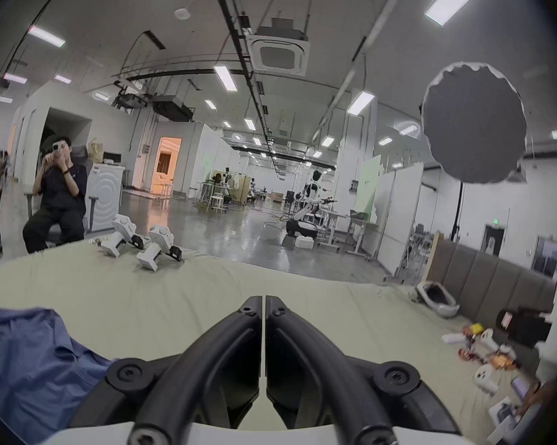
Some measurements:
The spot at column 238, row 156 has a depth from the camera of 7.16 m.
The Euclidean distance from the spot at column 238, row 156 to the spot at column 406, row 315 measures 7.49 m.
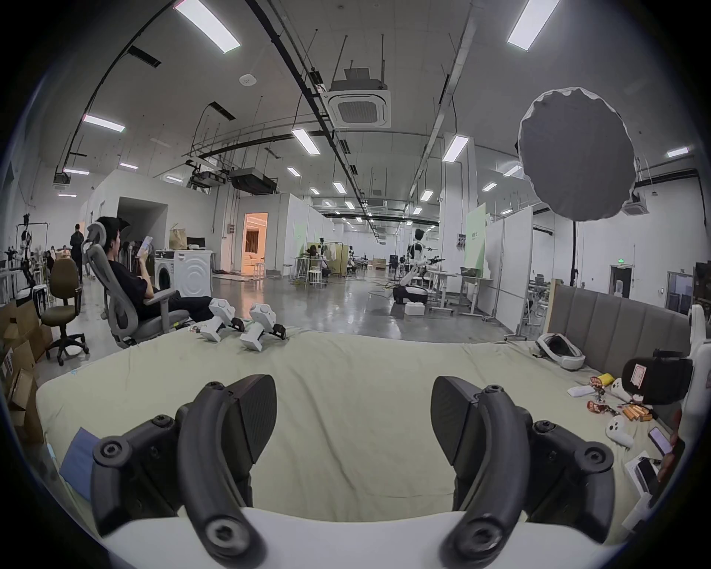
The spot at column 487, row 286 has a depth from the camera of 3.51 m.
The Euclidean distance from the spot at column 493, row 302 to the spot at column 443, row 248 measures 2.75 m.
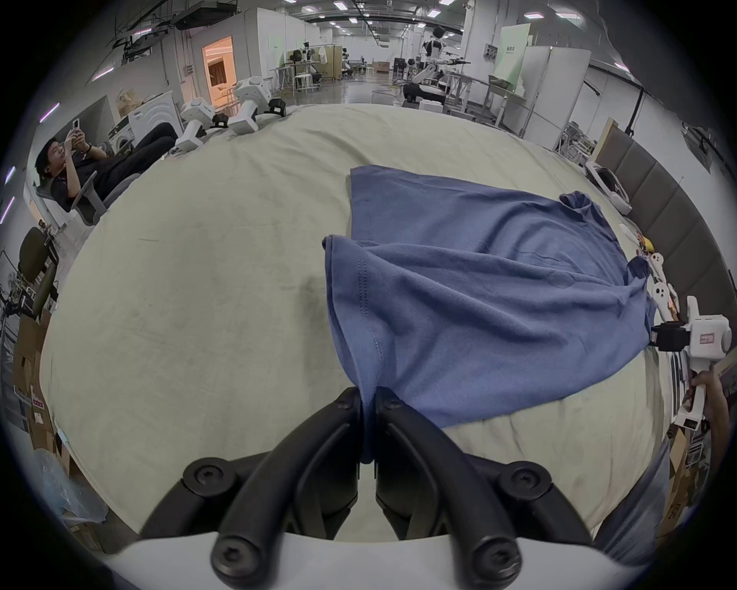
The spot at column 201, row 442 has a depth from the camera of 0.11 m.
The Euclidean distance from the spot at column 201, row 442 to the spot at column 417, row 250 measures 0.24 m.
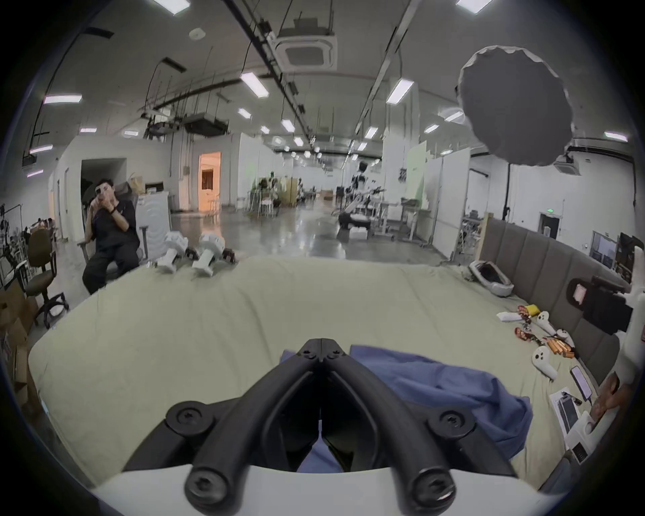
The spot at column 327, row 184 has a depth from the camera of 6.73 m.
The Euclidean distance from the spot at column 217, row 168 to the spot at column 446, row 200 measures 7.13 m.
